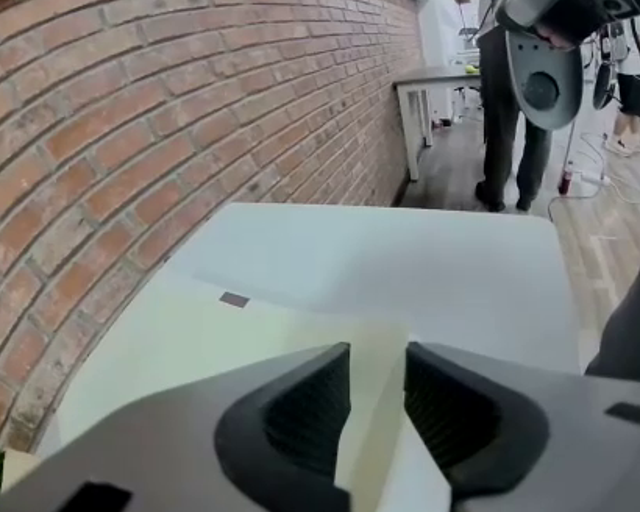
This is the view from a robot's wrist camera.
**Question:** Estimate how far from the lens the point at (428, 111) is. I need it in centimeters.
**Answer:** 184 centimeters.

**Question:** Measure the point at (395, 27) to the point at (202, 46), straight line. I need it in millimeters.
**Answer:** Looks like 1593 millimeters.

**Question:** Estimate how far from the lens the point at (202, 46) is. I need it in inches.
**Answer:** Close to 15 inches.

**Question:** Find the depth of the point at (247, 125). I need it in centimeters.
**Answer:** I'd say 54 centimeters.

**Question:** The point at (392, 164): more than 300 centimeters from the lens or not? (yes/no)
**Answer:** No

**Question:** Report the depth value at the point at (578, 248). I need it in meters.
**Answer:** It's 0.80 meters away.

